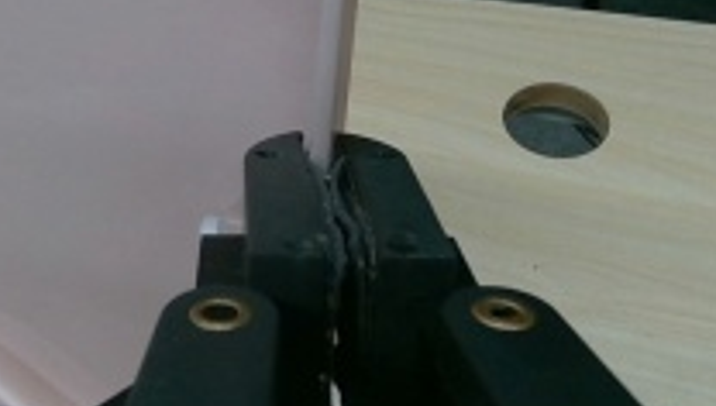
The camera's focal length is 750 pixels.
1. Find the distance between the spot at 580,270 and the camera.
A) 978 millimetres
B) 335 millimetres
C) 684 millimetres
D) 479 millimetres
B
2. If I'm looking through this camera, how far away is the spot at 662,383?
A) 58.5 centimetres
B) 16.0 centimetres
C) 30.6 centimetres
C
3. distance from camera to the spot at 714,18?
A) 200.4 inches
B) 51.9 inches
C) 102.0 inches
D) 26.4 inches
B
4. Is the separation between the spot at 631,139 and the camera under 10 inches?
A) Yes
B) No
B
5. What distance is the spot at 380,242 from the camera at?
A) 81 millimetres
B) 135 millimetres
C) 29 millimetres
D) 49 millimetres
A
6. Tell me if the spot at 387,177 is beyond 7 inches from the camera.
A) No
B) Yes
A
